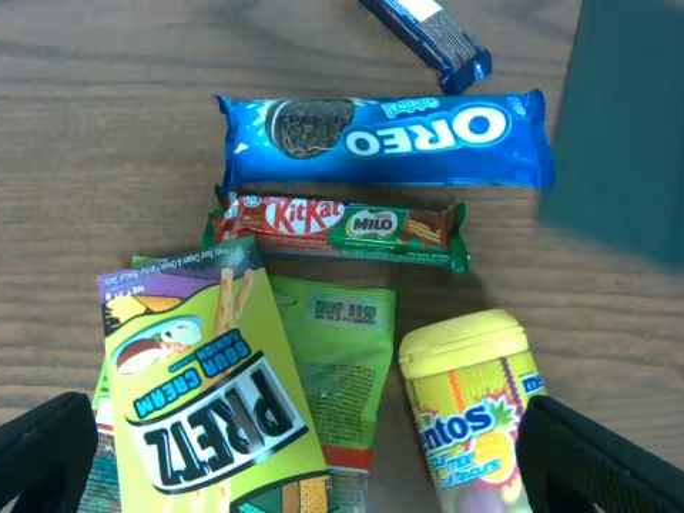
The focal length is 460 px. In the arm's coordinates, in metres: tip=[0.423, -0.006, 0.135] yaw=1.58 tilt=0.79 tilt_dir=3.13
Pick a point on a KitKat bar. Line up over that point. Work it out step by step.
KitKat bar: at (297, 225)
Spot straight below the gripper: (293, 419)
Gap right in the image ≈ 0.000 m
Gap up in the image ≈ 0.094 m
Image right, in the arm's axes = (cos(yaw), sin(yaw)) = (cos(1.58), sin(1.58)) = (-0.009, 1.000)
Image up, in the arm's axes = (-sin(yaw), cos(yaw)) = (-1.000, -0.009)
Move = gap right × image right + gap up × image up = 0.000 × (-0.009, 1.000) + 0.094 × (-1.000, -0.009) = (-0.094, -0.001) m
Goal = tip + move = (0.423, -0.006) + (-0.094, -0.001) = (0.329, -0.007) m
Distance to move = √((-0.094)² + (-0.001)²) = 0.094 m
Lined up already (within 0.02 m)? 0.094 ≥ 0.02, so no
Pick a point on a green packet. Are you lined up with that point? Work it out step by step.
Green packet: at (338, 318)
Spot straight below the gripper: (293, 419)
Gap right in the image ≈ 0.022 m
Gap up in the image ≈ 0.050 m
Image right, in the arm's axes = (cos(yaw), sin(yaw)) = (cos(1.58), sin(1.58)) = (-0.009, 1.000)
Image up, in the arm's axes = (-sin(yaw), cos(yaw)) = (-1.000, -0.009)
Move = gap right × image right + gap up × image up = 0.022 × (-0.009, 1.000) + 0.050 × (-1.000, -0.009) = (-0.050, 0.022) m
Goal = tip + move = (0.423, -0.006) + (-0.050, 0.022) = (0.373, 0.016) m
Distance to move = √((-0.050)² + 0.022²) = 0.055 m
Lined up (within 0.02 m)? 0.055 ≥ 0.02, so no
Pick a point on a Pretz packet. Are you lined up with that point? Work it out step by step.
Pretz packet: at (218, 448)
Spot straight below the gripper: (293, 419)
Gap right in the image ≈ -0.030 m
Gap up in the image ≈ -0.012 m
Image right, in the arm's axes = (cos(yaw), sin(yaw)) = (cos(1.58), sin(1.58)) = (-0.009, 1.000)
Image up, in the arm's axes = (-sin(yaw), cos(yaw)) = (-1.000, -0.009)
Move = gap right × image right + gap up × image up = -0.030 × (-0.009, 1.000) + (-0.012) × (-1.000, -0.009) = (0.012, -0.030) m
Goal = tip + move = (0.423, -0.006) + (0.012, -0.030) = (0.435, -0.036) m
Distance to move = √(0.012² + (-0.030)²) = 0.032 m
Lined up (within 0.02 m)? 0.032 ≥ 0.02, so no
